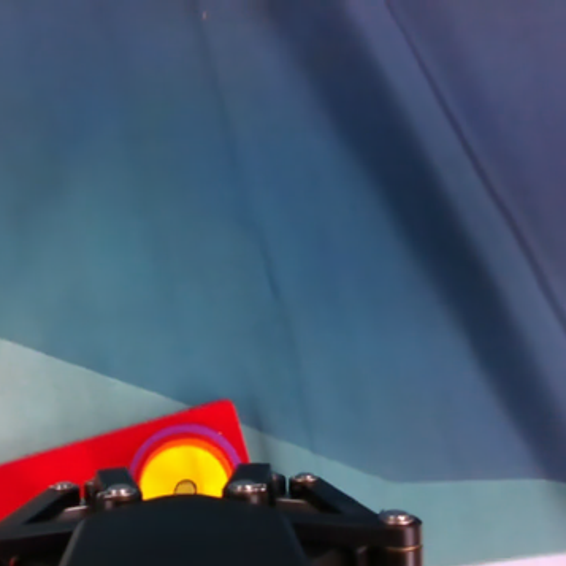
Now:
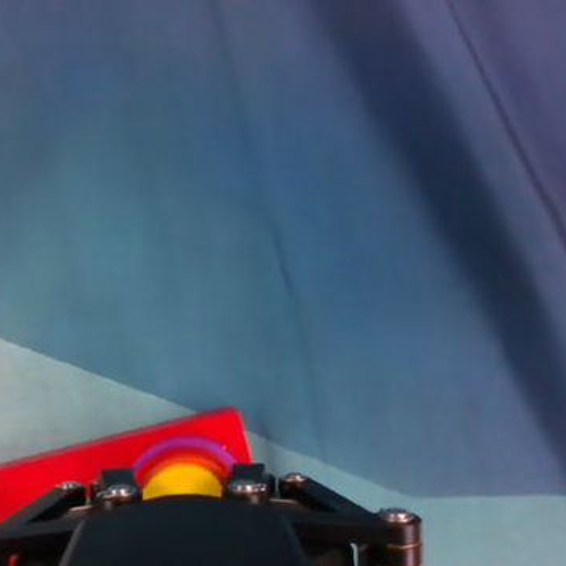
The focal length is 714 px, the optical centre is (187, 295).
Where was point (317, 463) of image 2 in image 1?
[307, 453]
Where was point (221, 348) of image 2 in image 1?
[215, 347]
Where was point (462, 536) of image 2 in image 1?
[441, 518]
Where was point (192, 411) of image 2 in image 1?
[190, 405]
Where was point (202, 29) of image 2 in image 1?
[191, 67]
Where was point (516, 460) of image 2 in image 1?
[487, 445]
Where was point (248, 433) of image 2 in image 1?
[242, 425]
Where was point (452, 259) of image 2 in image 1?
[420, 263]
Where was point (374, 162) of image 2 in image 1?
[347, 179]
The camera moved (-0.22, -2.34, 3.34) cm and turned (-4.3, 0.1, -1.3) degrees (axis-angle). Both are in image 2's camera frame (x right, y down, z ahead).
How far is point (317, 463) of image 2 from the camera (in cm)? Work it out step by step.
Match in image 1: (307, 453)
Lens distortion: small
Corrected for the turn = (307, 453) rotated by (4.3, -0.1, 1.3) degrees = (301, 400)
Parallax in y = 400 - 463 = -63 px
Pixels from centre = 400 - 295 = 105 px
Depth = (focal length * move down - pixels from centre * move ahead) / parallax = (714 * (-2.34) - 105 * 3.34) / (-63) = (-1670.76 - 350.7) / (-63) = -2021.46 / (-63) = 32.1 cm
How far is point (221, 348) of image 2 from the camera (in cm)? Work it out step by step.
Match in image 1: (215, 347)
Lens distortion: small
Corrected for the turn = (215, 347) rotated by (4.3, -0.1, 1.3) degrees = (213, 294)
Parallax in y = 294 - 348 = -54 px
Pixels from centre = 294 - 295 = -1 px
Depth = (focal length * move down - pixels from centre * move ahead) / parallax = (714 * (-2.34) - (-1) * 3.34) / (-54) = (-1670.76 - (-3.34)) / (-54) = -1667.42 / (-54) = 30.9 cm
